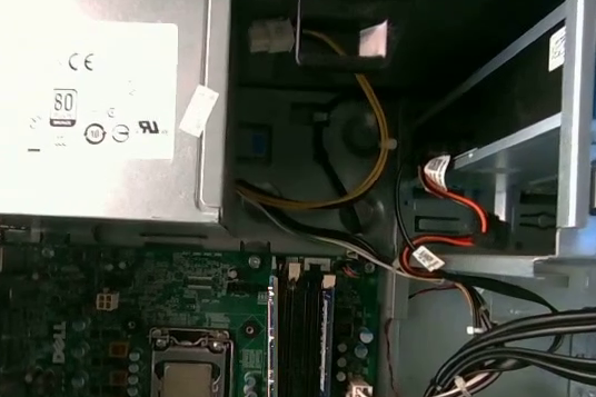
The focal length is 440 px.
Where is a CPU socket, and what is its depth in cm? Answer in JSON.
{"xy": [194, 361], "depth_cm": 27.4}
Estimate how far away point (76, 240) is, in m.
0.284
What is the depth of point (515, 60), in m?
0.171
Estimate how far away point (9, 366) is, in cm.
27.9
